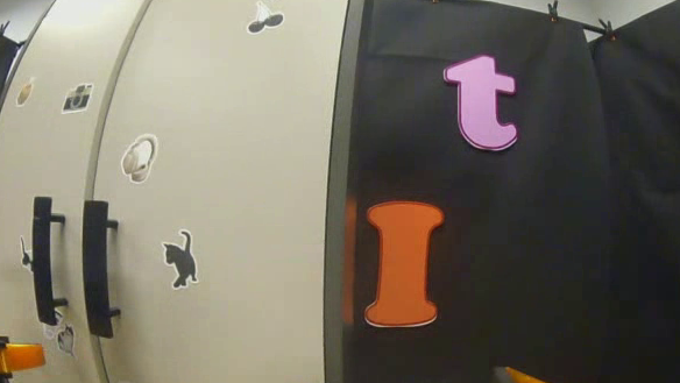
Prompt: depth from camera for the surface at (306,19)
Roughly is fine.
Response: 36 cm.

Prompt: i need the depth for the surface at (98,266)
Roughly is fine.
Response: About 27 cm.

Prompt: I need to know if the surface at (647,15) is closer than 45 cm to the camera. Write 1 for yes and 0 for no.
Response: 0

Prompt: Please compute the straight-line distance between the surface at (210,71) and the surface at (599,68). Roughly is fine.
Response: roughly 106 cm

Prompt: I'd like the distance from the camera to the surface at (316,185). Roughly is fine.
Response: Around 33 cm.

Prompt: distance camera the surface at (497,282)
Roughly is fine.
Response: It's 79 cm away.

